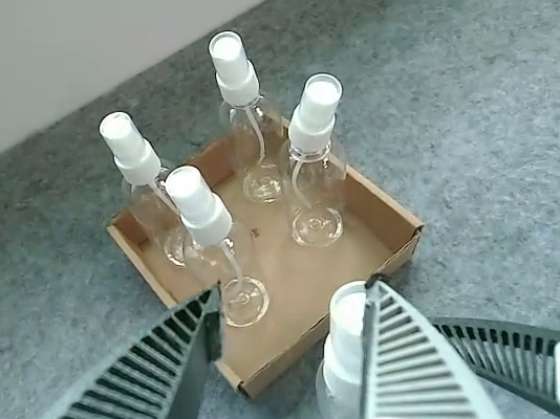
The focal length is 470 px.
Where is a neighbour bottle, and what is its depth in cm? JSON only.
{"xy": [311, 175], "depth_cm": 27.7}
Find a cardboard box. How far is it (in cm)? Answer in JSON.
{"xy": [382, 233], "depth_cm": 32.9}
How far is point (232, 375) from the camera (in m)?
0.268
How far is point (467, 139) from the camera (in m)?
0.367
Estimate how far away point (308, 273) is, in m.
0.335
